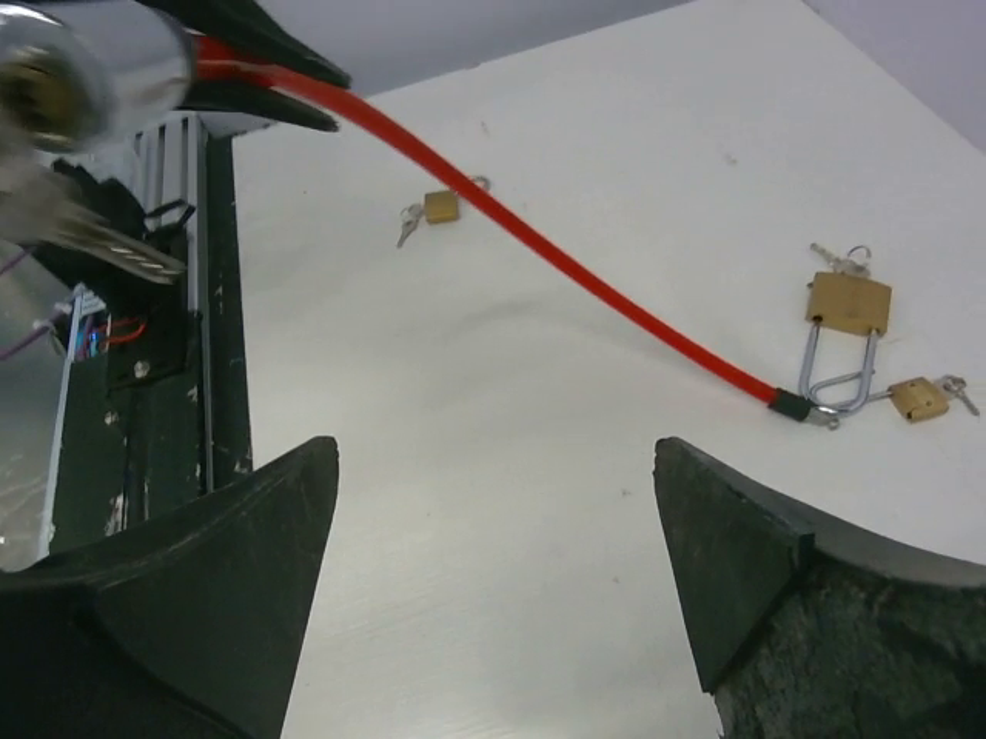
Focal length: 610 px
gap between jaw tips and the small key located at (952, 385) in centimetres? Roughly 43.3 centimetres.
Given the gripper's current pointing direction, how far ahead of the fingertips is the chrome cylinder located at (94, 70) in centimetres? Around 3.3 centimetres to go.
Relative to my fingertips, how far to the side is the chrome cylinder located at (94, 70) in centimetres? Estimate: 7.5 centimetres to the left.
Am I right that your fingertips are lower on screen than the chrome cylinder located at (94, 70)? Yes.
